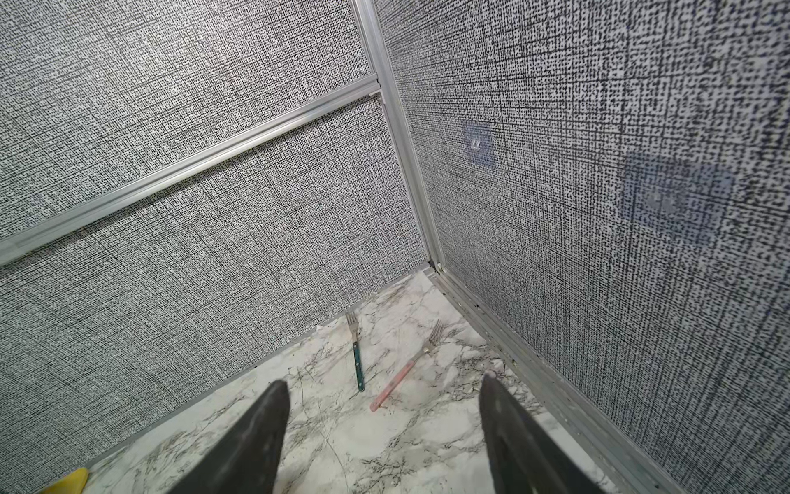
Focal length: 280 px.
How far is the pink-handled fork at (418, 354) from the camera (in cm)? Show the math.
Real span ≈ 22.3 cm
Edge pixels: (374, 411), (444, 323)
Span in the image = √((444 − 374)² + (411 − 323)²) = 112 px
Depth = focal length × real span / span in the image = 280 × 22.3 / 112 = 55.8 cm
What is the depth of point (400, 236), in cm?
80.0
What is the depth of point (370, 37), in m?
0.566
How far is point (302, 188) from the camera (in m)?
0.655
